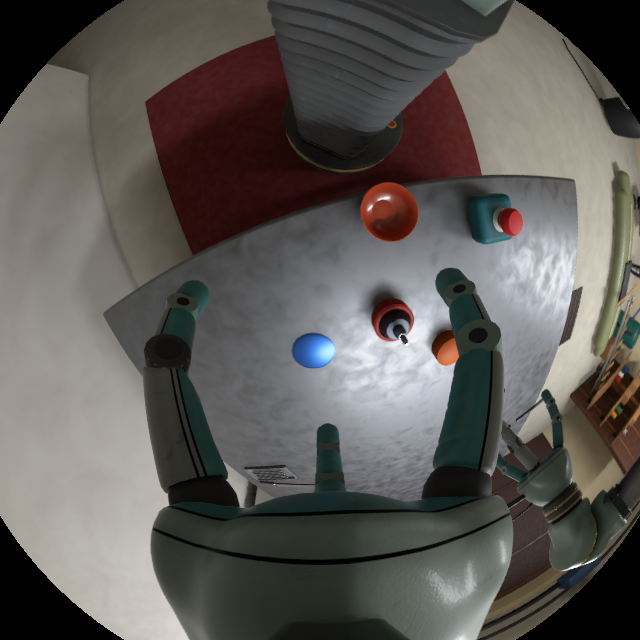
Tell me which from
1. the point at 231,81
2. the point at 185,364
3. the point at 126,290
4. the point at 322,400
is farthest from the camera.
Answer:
the point at 126,290

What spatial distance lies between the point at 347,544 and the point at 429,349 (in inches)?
24.58

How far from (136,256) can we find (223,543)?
1838 mm

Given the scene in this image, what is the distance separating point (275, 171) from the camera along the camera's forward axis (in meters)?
1.032

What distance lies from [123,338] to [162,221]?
99.0cm

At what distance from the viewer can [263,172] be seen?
40.57 inches

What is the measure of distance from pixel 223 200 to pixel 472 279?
126.5cm

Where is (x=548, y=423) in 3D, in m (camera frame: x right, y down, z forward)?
(5.129, 2.323, 2.800)

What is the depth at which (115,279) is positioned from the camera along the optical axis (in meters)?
1.115

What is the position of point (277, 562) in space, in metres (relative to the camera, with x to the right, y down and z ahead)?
(-0.005, 0.028, 0.015)

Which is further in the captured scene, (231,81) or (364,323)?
(231,81)

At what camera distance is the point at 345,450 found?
791 mm

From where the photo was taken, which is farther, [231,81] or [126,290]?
[126,290]

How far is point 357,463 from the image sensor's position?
2.805ft

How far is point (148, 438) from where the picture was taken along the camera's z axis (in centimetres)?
105.2

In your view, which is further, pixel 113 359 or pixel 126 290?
pixel 126 290

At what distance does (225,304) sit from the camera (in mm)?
492

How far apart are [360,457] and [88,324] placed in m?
1.656

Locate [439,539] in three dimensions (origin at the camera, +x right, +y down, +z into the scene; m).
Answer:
(0.018, 0.032, 0.019)

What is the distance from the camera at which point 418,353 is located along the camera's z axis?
1.864ft

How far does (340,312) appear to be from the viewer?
1.664 feet

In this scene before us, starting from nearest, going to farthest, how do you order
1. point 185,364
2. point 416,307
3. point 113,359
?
point 185,364 < point 416,307 < point 113,359

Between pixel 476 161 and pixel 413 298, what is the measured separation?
1.323m
